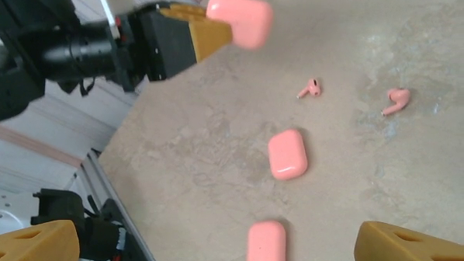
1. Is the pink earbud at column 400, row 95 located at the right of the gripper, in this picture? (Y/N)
Y.
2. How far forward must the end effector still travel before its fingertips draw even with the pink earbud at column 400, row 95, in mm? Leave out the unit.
217
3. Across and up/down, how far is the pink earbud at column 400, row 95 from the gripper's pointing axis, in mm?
right by 183; down by 38
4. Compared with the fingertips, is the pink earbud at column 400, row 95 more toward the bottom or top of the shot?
Top.
